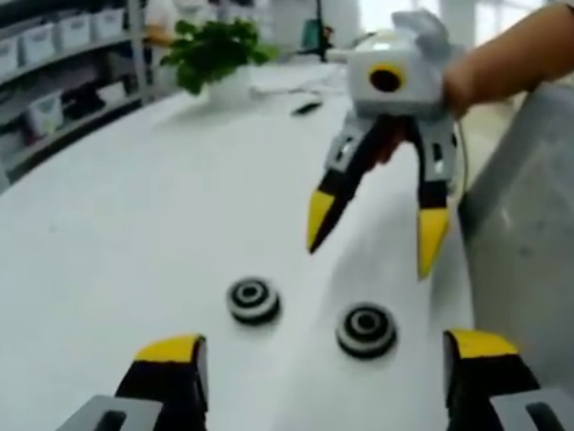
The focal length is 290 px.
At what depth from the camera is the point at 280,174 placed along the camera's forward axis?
16.82 inches

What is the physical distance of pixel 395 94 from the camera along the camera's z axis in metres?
0.19

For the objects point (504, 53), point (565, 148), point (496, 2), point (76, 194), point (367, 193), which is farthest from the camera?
point (496, 2)

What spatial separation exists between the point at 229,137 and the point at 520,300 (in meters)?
0.58

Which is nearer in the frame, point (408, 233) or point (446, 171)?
point (446, 171)

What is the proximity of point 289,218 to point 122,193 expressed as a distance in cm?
31.4

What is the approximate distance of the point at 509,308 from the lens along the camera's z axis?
185 millimetres

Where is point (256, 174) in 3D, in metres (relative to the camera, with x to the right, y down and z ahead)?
(-0.047, -0.062, 0.435)

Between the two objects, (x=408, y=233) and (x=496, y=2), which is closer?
(x=408, y=233)

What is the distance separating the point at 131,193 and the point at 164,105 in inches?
34.19

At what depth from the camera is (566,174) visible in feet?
0.51

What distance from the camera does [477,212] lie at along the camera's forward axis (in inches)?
11.57

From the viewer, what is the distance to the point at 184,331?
216mm

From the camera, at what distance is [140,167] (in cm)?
53.0

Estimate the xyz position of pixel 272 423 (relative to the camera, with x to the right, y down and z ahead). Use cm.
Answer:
(-1.3, 13.3, 14.9)

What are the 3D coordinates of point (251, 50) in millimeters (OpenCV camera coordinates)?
(-117, -477, 742)

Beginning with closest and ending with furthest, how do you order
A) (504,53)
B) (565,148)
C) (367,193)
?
(565,148), (504,53), (367,193)

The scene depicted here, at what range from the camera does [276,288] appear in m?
0.25

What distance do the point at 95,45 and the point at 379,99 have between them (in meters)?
2.41

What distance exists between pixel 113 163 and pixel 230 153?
1.028 feet

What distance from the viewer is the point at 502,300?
198 mm

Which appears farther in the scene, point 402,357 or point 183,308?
point 183,308

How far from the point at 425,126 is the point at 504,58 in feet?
0.47
